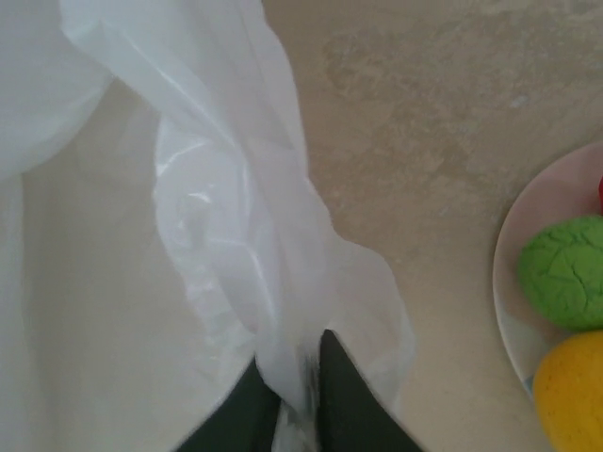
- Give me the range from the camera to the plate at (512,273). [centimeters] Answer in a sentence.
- The camera sees the plate at (512,273) at a depth of 25.8 cm.
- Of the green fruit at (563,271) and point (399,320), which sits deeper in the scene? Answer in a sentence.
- Of the green fruit at (563,271) and point (399,320), the more distant from the viewpoint is point (399,320).
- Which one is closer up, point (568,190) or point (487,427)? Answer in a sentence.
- Between point (568,190) and point (487,427), the one more in the foreground is point (487,427).
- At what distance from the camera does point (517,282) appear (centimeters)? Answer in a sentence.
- The camera's distance to point (517,282) comes out to 25.6 cm.
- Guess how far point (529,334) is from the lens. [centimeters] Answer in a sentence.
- The depth of point (529,334) is 24.4 cm.
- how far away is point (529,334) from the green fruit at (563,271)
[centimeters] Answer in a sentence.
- The actual distance between the green fruit at (563,271) and point (529,334) is close to 6.5 cm.
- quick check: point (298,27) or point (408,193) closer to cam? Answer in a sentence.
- In this photo, of point (298,27) and point (408,193), the one closer to the camera is point (408,193).
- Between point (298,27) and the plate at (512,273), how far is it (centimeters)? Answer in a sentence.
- The actual distance between the plate at (512,273) and point (298,27) is close to 29.5 cm.
